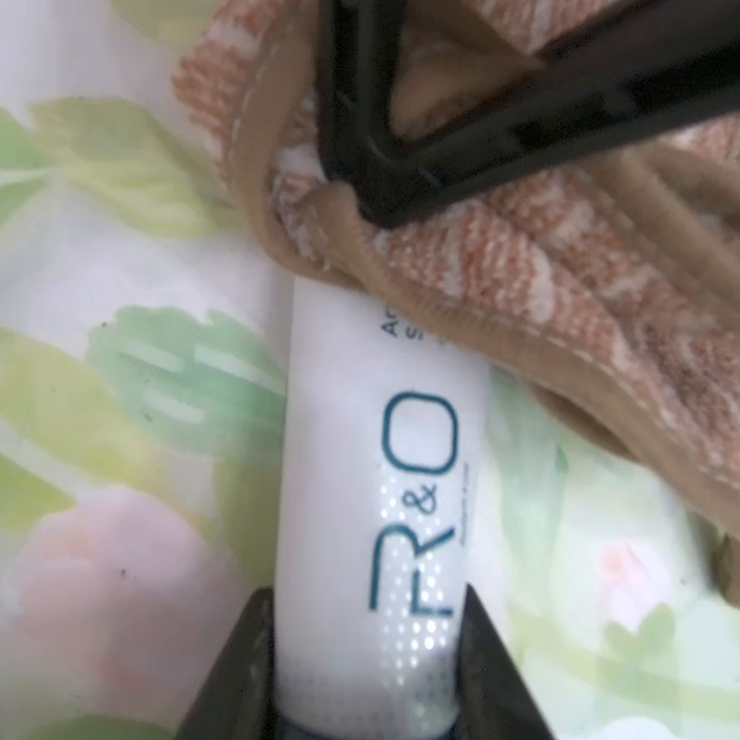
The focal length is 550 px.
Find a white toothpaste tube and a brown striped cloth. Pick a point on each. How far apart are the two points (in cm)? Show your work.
White toothpaste tube: at (385, 402), depth ≈ 8.8 cm
Brown striped cloth: at (642, 276), depth ≈ 7.8 cm
Offset in the image plane ≈ 4.0 cm
Depth offset = 8.8 - 7.8 = 1.0 cm
Distance = √(offset in the image plane² + depth offset²) = √(4.0² + 1.0²) = 4.1 cm
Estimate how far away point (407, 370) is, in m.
0.09
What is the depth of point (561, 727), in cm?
10.3
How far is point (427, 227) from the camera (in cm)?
8.4
